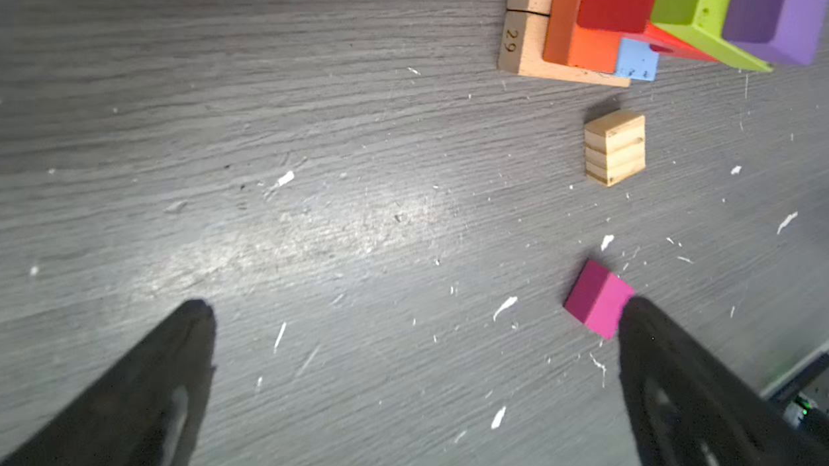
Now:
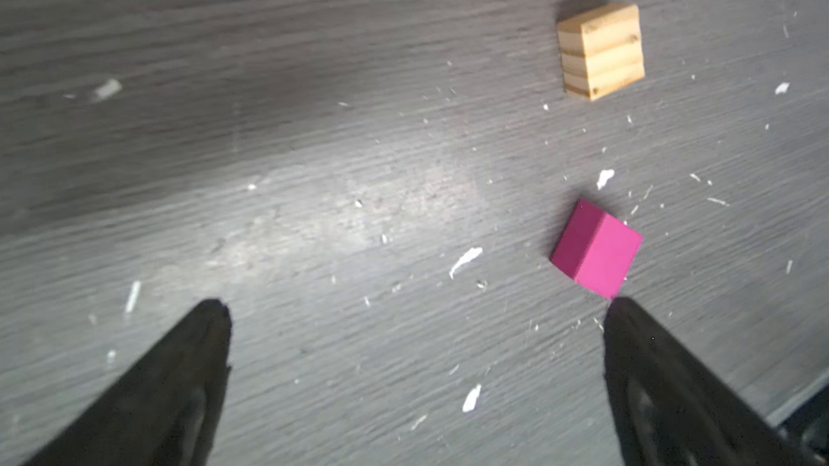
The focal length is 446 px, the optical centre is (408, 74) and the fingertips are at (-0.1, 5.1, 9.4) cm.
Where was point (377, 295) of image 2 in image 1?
[442, 334]
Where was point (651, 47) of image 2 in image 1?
[648, 142]
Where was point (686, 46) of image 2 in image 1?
[671, 139]
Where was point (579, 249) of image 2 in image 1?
[588, 299]
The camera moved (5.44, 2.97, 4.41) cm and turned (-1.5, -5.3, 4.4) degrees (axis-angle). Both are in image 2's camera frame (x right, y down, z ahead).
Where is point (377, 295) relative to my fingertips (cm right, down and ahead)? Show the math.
In image 1: (442, 334)
Lens distortion: small
Corrected for the turn = (442, 334) rotated by (1.5, 5.3, -4.4) degrees = (503, 317)
Disparity in x = 503 - 377 = 126 px
Pixels from centre = 503 - 408 = 95 px
Depth = (focal length × move right - pixels from centre × move ahead) / disparity = (446 × 5.44 - 95 × 4.41) / 126 = (2426.24 - 418.95) / 126 = 2007.29 / 126 = 15.9 cm
Right of the camera ≈ -1.1 cm
Down from the camera ≈ 7.4 cm
Offset = (right, down, depth) - fingertips = (-1.1, 7.4, 15.9) - (-0.1, 5.1, 9.4) = (-1.0, 2.3, 6.5) cm
Between the fingers? no
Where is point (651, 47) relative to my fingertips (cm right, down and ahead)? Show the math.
In image 1: (648, 142)
Lens distortion: small, but non-square pixels can throw off triangulation
Depth ≈ 20.3 cm
Right of the camera = (x - centre x) × depth / focal length = (651 - 408) × 20.3 / 446 = 11.1 cm
Down from the camera = (y - centre y) × depth / focal length = (47 - 74) × 20.3 / 446 = -1.2 cm
Offset = (right, down, depth) - fingertips = (11.1, -1.2, 20.3) - (-0.1, 5.1, 9.4) = (11.2, -6.3, 10.9) cm
Between the fingers? no
